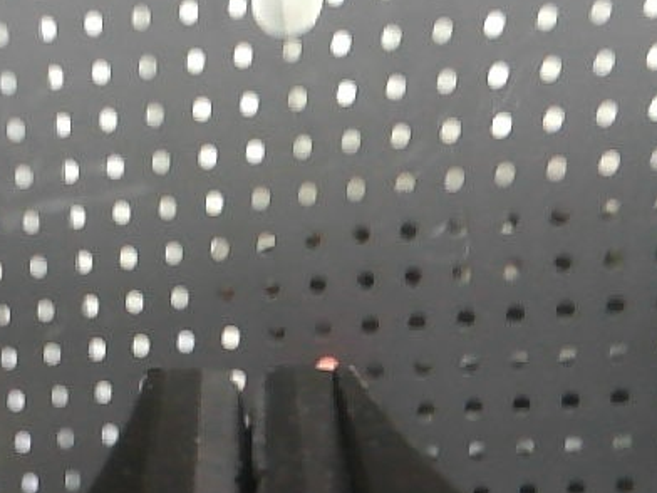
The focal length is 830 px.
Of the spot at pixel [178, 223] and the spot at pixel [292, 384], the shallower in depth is the spot at pixel [292, 384].
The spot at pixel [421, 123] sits 27 centimetres from the camera.
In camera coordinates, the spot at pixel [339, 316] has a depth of 28 centimetres.
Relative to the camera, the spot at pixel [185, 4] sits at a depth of 26 centimetres.
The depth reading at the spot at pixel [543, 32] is 26 centimetres.
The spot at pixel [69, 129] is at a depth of 27 centimetres.
